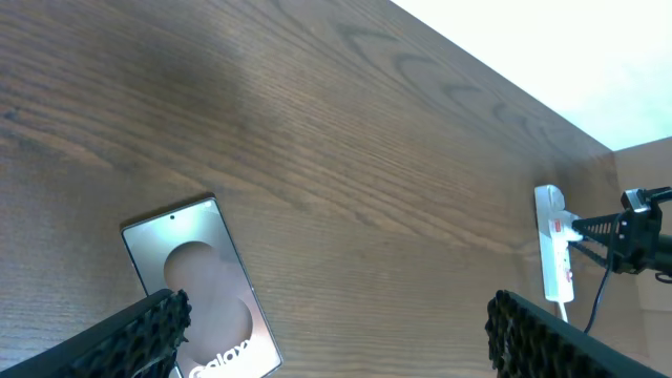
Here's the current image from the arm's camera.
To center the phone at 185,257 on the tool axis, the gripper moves 12.5cm left and 10.0cm down.
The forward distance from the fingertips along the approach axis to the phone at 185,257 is 15.3cm.
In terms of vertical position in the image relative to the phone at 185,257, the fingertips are further down.
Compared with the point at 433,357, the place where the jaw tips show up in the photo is higher.
